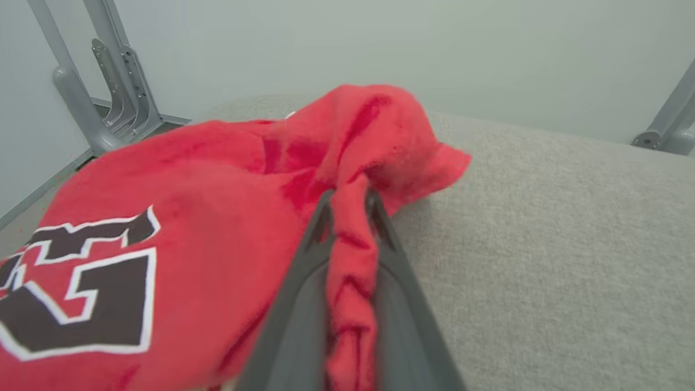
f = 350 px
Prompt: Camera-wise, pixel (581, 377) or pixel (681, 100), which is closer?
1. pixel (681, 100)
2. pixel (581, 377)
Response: 2

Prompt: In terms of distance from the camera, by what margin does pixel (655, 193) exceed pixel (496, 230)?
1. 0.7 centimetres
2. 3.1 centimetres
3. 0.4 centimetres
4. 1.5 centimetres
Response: 2

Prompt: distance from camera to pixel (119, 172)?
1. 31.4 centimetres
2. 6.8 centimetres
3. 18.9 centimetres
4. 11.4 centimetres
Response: 3

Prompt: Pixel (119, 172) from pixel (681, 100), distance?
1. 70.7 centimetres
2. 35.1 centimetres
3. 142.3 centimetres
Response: 1

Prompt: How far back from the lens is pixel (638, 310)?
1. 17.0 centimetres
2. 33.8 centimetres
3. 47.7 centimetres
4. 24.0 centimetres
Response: 1

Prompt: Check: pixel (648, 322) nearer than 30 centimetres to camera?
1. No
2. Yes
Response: 2

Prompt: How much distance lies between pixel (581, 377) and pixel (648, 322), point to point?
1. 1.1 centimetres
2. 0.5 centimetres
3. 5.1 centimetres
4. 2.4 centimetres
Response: 3

